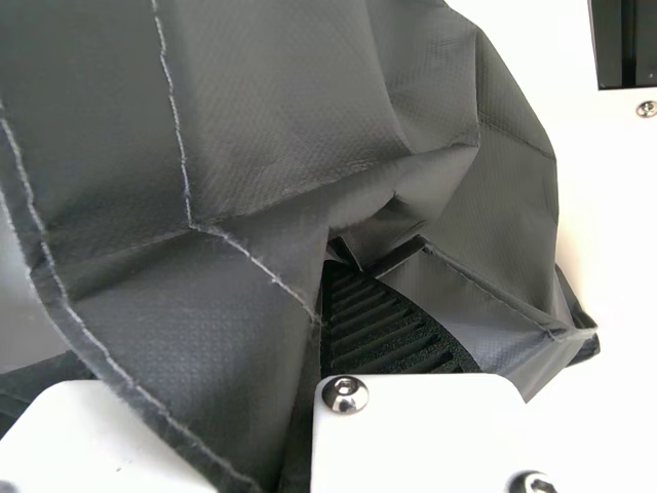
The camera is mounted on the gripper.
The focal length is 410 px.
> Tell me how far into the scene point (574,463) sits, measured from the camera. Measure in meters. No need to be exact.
Looks like 0.28 meters.
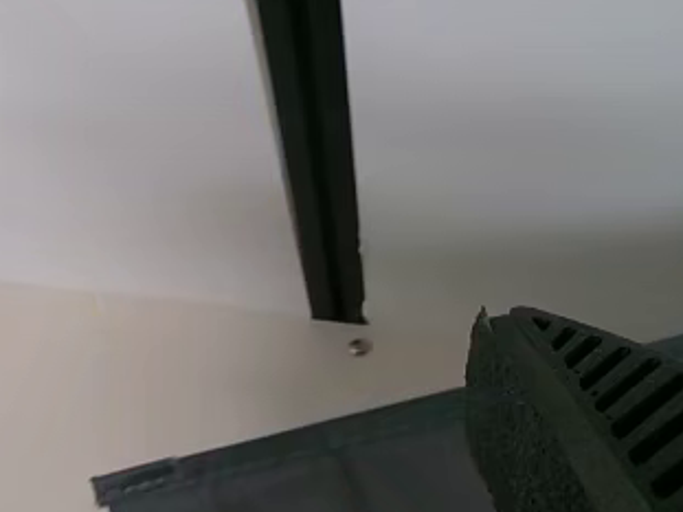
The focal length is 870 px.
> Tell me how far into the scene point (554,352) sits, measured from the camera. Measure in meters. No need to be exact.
Looks like 0.10 meters.
